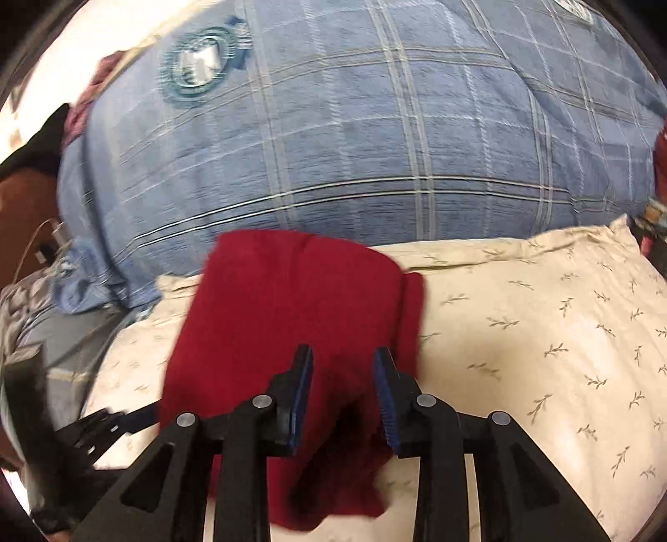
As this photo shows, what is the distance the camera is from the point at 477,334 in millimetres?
183

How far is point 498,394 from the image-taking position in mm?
144

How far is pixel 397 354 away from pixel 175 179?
348 millimetres

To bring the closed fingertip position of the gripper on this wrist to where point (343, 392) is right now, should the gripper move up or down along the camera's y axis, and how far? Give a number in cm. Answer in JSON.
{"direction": "down", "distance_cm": 3.2}

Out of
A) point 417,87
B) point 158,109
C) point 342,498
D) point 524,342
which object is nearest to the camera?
point 342,498

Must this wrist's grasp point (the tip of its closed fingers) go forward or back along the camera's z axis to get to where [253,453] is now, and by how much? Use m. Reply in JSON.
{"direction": "back", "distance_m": 0.075}

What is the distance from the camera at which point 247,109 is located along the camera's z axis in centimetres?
23.8

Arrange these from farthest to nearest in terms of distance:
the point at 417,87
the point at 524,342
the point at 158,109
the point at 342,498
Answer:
the point at 158,109 → the point at 417,87 → the point at 524,342 → the point at 342,498

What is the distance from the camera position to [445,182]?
0.797 feet

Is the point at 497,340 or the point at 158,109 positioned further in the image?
the point at 158,109

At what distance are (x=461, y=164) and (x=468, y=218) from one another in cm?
6.3

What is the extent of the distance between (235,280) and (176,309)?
175 millimetres

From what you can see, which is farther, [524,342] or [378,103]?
[378,103]

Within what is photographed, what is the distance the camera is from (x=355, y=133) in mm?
237

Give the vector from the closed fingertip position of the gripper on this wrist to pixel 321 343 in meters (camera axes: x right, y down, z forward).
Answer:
(-0.014, 0.005, 0.049)

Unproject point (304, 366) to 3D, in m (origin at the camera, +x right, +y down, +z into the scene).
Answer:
(-0.014, 0.034, 0.101)

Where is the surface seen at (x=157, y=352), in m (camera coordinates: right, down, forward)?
(-0.229, 0.086, 0.256)

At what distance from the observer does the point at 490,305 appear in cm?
19.8

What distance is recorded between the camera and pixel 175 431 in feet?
0.188

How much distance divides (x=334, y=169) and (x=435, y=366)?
216 millimetres

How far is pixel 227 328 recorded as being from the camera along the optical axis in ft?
0.649

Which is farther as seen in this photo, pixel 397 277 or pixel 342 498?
pixel 397 277

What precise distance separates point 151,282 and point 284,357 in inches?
15.00

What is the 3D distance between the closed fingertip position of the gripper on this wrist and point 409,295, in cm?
10.0

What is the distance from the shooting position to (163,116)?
0.242 meters

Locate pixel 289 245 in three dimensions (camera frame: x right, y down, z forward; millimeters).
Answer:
(-48, -38, 242)

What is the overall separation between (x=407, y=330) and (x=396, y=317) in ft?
0.045
